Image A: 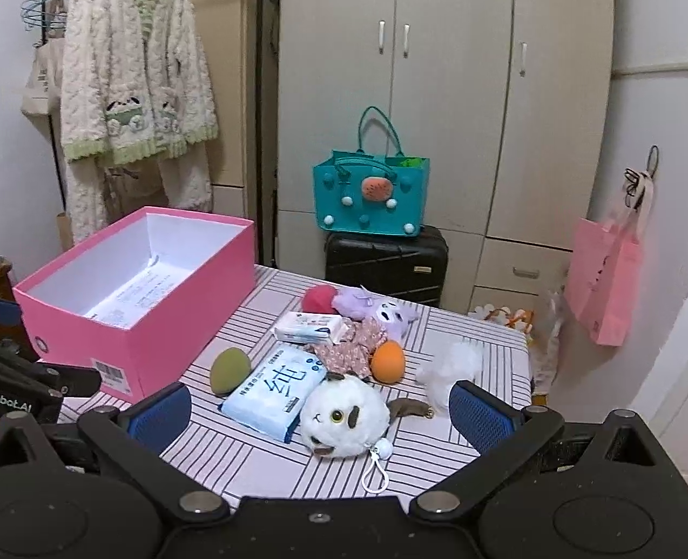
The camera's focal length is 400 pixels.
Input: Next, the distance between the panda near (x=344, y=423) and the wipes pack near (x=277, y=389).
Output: 107 millimetres.
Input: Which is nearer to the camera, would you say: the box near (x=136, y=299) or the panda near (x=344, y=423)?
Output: The panda.
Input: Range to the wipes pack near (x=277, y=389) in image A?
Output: 407 millimetres.
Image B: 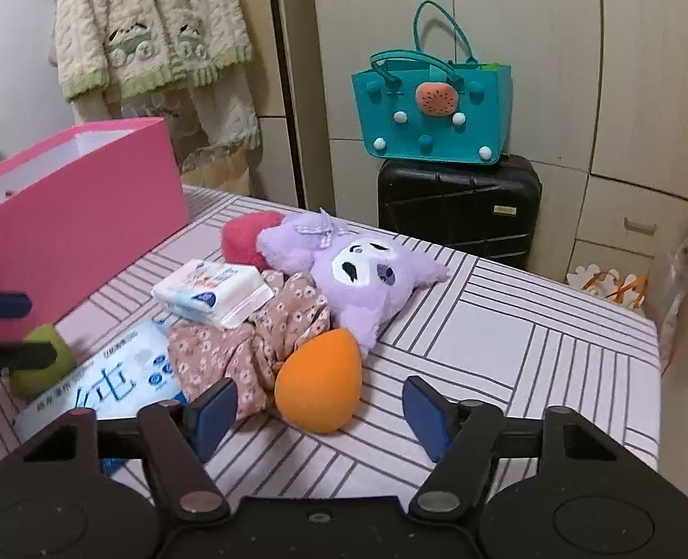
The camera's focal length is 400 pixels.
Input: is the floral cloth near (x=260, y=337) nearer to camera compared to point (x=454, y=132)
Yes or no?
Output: Yes.
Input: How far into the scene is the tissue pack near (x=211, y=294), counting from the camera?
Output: 220 millimetres.
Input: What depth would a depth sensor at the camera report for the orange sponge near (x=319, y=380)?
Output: 174 millimetres.
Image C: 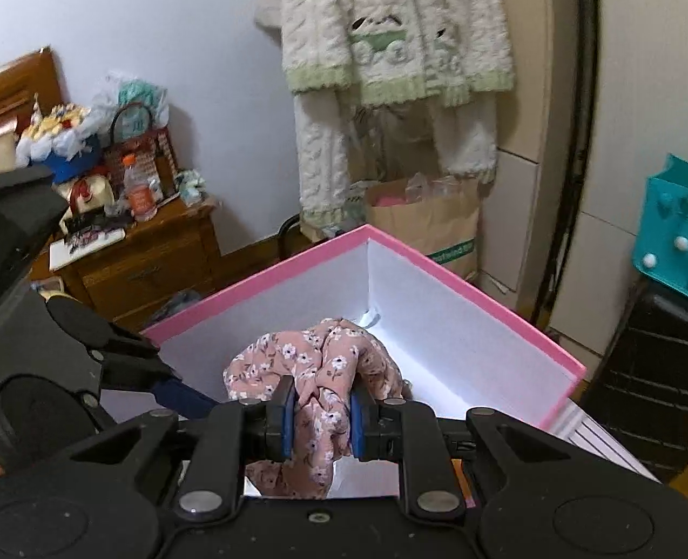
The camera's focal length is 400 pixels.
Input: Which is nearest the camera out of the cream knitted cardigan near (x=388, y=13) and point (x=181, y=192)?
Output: The cream knitted cardigan near (x=388, y=13).
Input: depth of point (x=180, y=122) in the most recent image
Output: 1172 millimetres.
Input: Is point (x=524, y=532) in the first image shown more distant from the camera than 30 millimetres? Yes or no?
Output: Yes.
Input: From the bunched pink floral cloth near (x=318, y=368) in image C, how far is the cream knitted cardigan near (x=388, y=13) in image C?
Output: 787 millimetres.
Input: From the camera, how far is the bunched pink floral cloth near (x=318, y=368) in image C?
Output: 131 millimetres.
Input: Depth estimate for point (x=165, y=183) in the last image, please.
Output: 1002 millimetres.
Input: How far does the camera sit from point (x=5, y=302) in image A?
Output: 214 millimetres.
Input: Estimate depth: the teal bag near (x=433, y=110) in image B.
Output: 718 millimetres.
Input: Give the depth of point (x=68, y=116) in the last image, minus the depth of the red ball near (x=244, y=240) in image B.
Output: 541 millimetres.
